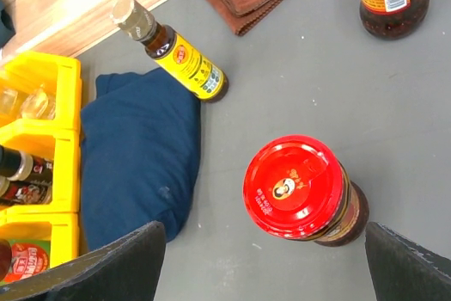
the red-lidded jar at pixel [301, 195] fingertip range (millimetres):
60
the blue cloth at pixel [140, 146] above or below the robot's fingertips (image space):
above
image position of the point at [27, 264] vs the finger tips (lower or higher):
lower
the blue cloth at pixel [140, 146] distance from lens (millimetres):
397
